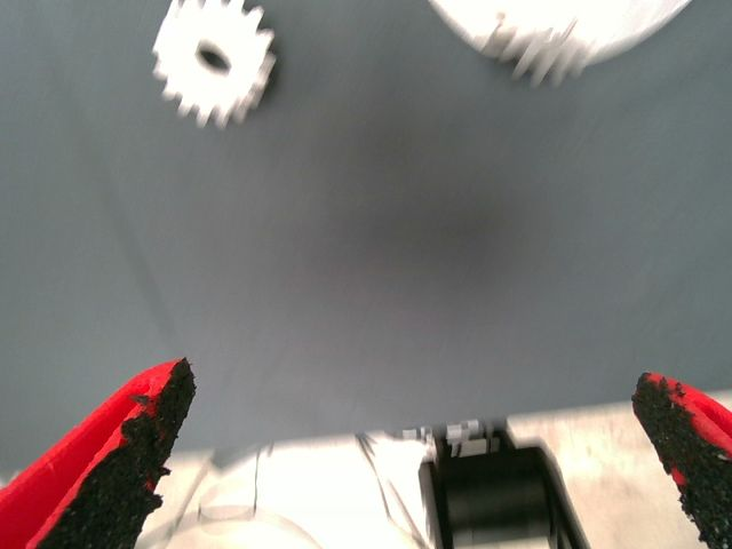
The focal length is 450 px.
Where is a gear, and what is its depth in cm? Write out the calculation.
Pixel: (212, 48)
Endpoints: (157, 64), (272, 64)
Size in the image = 272 - 157 = 115 px
Real size ≈ 4.9 cm
Depth = focal length · real size / size in the image = 450 · 4.9 / 115 = 19.2 cm
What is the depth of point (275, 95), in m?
0.198
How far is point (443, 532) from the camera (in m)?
0.512
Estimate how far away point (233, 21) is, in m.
0.180
